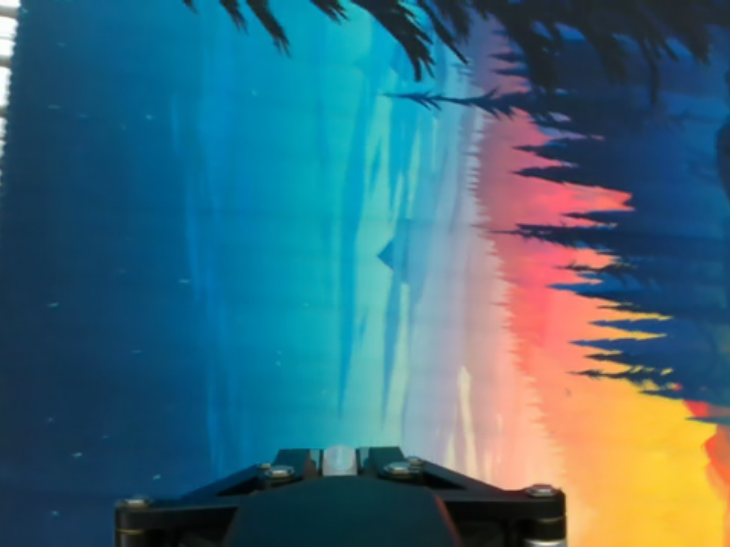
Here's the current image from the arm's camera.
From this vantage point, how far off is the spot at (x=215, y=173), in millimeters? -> The camera is 544 millimeters from the spot at (x=215, y=173).
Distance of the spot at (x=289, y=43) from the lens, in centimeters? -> 56.9 centimeters, roughly.
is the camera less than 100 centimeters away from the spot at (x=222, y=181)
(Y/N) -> Y
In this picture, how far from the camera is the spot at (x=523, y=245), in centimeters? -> It's 57.0 centimeters away.
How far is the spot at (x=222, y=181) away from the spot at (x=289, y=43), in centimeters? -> I get 13.0 centimeters.
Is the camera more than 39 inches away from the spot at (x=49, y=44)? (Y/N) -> N
